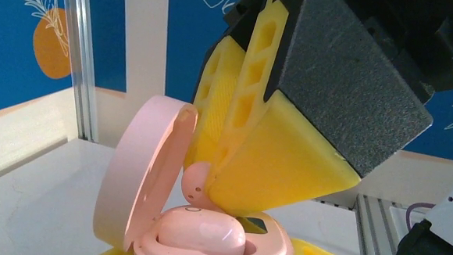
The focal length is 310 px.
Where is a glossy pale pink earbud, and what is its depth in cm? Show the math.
Pixel: (212, 233)
Edge pixels: (160, 222), (245, 240)
Apparent size = √((245 - 160)² + (240 - 222)²) = 87 px
Real size ≈ 2.0 cm
Depth = focal length × real size / apparent size = 310 × 2.0 / 87 = 7.1 cm
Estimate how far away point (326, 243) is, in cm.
54.0
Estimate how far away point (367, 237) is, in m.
0.566
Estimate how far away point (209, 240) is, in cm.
6.6
